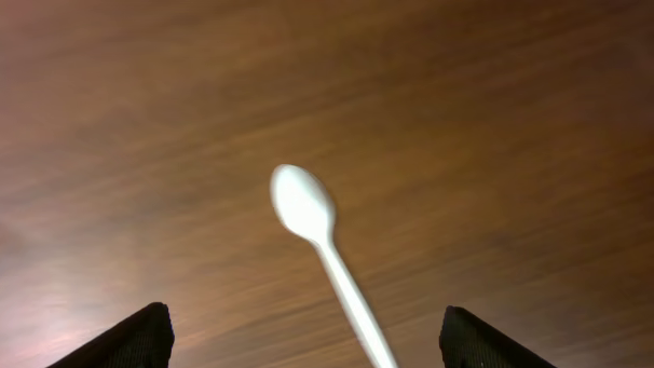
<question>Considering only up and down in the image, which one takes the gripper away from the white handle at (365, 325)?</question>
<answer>Up.</answer>
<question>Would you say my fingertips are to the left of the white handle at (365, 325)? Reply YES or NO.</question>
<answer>YES.</answer>
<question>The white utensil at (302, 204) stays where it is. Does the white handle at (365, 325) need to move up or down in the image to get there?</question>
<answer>Up.</answer>
